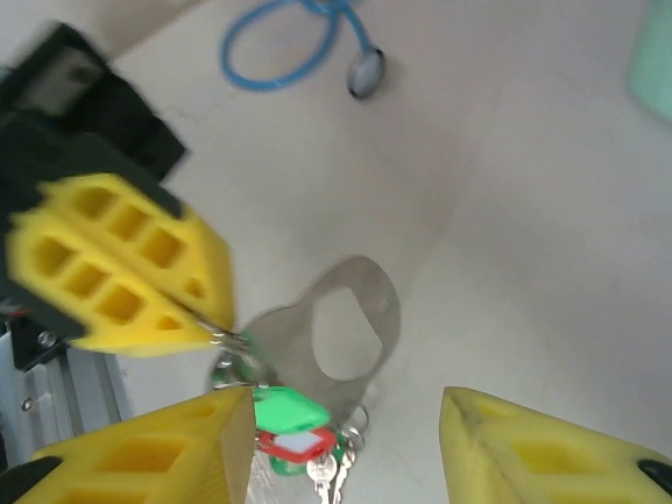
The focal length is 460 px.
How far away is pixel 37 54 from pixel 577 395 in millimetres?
289

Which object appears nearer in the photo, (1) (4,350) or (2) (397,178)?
(2) (397,178)

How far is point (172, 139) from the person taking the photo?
188 millimetres

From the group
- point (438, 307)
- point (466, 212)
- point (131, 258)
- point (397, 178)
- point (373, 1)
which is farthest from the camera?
point (373, 1)

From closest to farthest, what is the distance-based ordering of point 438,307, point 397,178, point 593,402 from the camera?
point 593,402 < point 438,307 < point 397,178

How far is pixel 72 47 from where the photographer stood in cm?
15.1

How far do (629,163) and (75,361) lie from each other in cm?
43.5

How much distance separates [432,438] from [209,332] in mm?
176

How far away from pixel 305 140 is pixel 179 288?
29.1 centimetres

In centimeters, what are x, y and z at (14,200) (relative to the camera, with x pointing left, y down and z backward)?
(9.3, -1.5, -13.2)

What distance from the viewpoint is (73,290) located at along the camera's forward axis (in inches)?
5.15

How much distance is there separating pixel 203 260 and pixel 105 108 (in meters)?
0.076

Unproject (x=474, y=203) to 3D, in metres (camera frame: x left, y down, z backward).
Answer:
(-0.098, -0.035, -0.323)

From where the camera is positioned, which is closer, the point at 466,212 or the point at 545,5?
the point at 466,212

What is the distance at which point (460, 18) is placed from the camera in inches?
16.52

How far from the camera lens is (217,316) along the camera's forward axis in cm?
13.7

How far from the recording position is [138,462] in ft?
0.241

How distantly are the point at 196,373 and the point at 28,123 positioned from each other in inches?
8.93

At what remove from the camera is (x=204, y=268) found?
0.448 ft

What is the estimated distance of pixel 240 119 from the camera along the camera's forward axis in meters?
0.444

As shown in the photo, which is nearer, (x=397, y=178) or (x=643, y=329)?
(x=643, y=329)

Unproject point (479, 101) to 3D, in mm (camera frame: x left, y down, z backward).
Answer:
(-115, -121, -365)

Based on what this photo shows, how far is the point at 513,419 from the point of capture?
7.6cm
